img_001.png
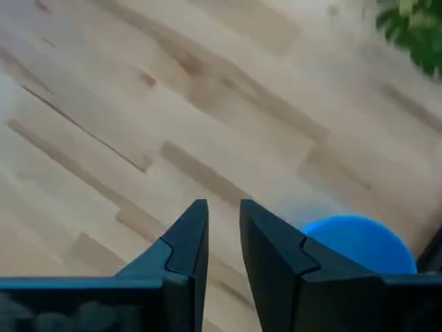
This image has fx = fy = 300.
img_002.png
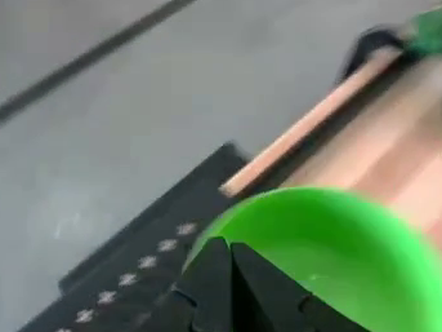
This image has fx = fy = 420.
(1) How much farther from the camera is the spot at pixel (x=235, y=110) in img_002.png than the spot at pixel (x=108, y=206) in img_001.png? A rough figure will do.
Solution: 126 centimetres.
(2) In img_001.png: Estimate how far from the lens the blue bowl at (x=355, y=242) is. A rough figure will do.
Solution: 29 centimetres.
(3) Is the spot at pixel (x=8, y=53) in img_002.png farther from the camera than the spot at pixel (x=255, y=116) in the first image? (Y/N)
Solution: Y.
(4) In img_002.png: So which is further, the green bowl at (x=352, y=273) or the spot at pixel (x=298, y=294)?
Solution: The green bowl at (x=352, y=273).
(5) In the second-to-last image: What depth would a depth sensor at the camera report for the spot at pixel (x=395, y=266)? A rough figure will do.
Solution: 27 centimetres.
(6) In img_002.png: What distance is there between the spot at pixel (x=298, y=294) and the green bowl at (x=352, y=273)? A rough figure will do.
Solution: 15 centimetres.
